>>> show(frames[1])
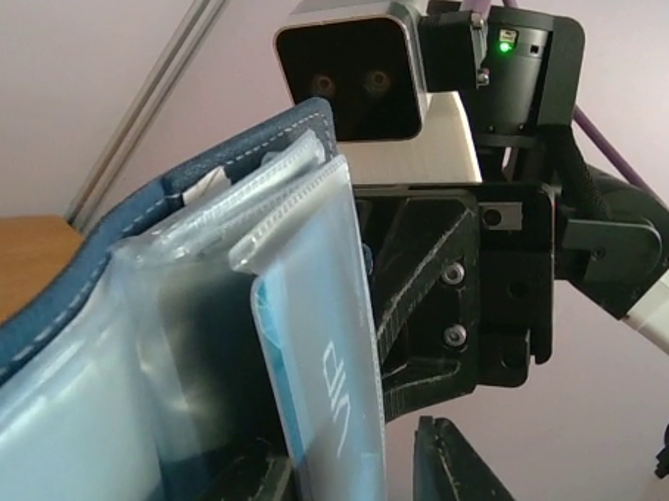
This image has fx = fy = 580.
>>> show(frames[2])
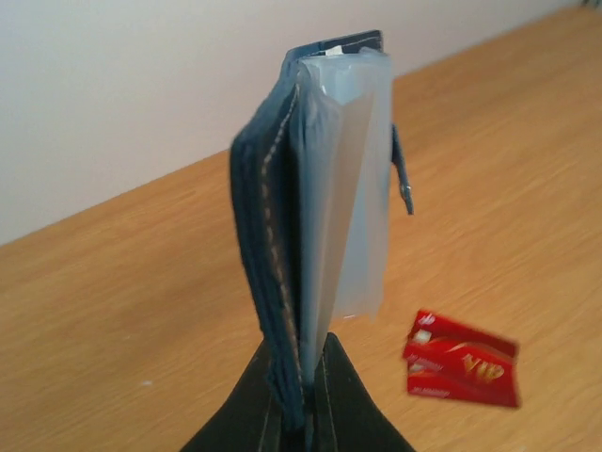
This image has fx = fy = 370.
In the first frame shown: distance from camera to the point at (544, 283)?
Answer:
Approximately 7.6 in.
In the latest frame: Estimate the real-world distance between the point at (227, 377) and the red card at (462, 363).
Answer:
Approximately 8.2 in.
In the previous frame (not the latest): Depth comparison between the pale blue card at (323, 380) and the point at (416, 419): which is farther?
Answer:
The point at (416, 419).
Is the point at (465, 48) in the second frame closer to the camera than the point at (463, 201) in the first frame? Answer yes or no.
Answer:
No.
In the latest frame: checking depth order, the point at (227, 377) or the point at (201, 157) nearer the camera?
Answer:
The point at (227, 377).
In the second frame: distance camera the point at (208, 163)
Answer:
Approximately 22.0 in.
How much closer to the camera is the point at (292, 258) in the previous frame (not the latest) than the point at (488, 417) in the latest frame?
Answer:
7.9 in.
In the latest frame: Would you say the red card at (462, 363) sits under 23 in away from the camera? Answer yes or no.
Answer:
Yes.
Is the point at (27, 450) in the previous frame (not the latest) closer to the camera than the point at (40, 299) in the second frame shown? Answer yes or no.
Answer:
Yes.
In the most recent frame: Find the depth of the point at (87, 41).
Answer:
Approximately 16.3 in.
